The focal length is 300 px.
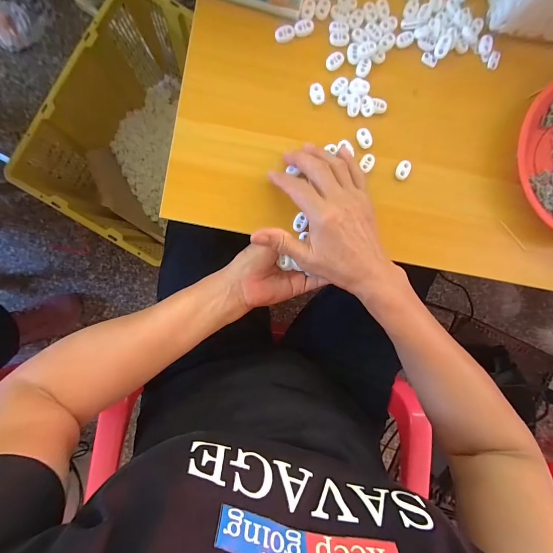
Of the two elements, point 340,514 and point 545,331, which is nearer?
point 340,514

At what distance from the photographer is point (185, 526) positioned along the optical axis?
15.7 cm

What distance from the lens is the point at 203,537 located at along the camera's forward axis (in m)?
0.157

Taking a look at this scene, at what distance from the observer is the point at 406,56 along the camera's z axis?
35.0 centimetres

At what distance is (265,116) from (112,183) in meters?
0.507

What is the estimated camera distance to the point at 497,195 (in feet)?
1.154

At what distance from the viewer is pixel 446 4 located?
0.348 meters

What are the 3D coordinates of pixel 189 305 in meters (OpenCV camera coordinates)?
(-0.094, 0.032, 0.323)

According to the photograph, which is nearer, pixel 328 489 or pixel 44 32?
pixel 328 489

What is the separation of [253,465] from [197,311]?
6.58 inches

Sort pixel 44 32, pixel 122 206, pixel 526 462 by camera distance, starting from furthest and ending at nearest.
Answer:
1. pixel 44 32
2. pixel 122 206
3. pixel 526 462

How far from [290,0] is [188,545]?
1.479 feet

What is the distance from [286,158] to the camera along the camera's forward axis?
32.5 cm

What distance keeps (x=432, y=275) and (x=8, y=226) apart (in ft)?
3.293

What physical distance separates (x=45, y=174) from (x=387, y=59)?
2.267 feet

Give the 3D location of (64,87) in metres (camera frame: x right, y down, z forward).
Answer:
(-0.413, -0.368, 0.581)

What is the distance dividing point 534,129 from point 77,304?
987mm

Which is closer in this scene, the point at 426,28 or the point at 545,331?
the point at 426,28

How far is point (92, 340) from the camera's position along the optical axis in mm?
282

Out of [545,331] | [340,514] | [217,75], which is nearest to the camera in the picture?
[340,514]

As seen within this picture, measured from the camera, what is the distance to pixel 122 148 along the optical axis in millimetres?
770

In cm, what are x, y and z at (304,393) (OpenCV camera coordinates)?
(3.6, 14.6, 37.3)

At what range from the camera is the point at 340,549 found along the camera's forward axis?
0.177 meters
